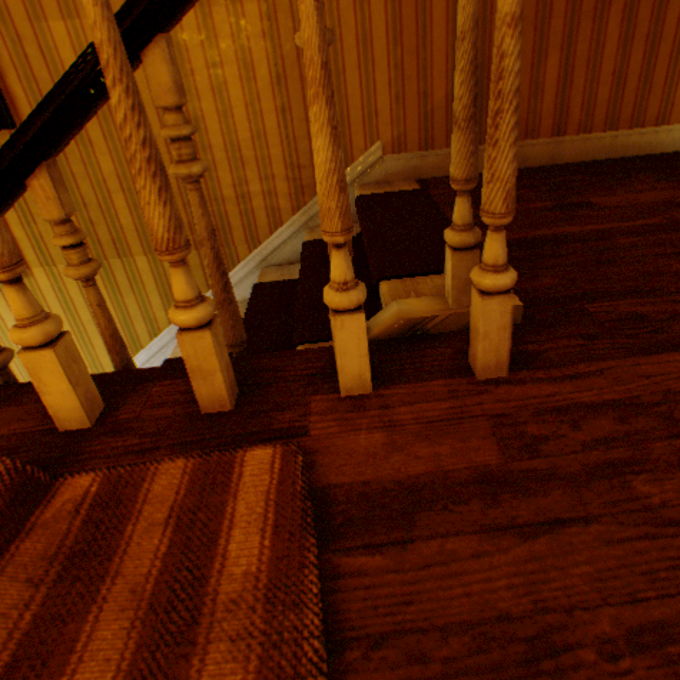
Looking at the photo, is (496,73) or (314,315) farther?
(314,315)

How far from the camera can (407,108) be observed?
2513 mm

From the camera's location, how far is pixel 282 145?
8.56ft

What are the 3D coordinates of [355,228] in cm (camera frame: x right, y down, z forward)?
(11, -70, 279)

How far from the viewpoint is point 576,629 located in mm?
664

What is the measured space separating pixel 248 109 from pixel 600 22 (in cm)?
199

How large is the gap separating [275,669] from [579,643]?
42 centimetres

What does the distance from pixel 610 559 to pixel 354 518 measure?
1.39ft

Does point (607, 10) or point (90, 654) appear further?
point (607, 10)

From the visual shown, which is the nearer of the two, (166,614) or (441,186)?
(166,614)

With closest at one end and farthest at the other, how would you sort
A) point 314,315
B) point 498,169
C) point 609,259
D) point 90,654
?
point 90,654 < point 498,169 < point 609,259 < point 314,315

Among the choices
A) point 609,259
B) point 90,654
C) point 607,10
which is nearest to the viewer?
point 90,654

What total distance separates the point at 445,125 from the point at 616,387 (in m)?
2.05

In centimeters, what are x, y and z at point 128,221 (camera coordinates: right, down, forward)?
(-128, -74, 283)

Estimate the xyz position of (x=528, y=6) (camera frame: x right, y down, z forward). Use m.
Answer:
(1.00, -1.77, 2.25)

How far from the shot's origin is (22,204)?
9.04 feet

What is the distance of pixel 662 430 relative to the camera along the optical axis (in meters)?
0.93

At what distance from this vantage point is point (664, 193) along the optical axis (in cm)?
208

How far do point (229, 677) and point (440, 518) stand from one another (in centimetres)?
39

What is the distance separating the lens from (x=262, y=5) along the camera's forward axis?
2.23 metres

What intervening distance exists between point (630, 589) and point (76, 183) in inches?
122

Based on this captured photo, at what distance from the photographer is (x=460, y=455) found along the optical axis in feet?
3.10

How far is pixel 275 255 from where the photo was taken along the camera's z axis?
2976 mm
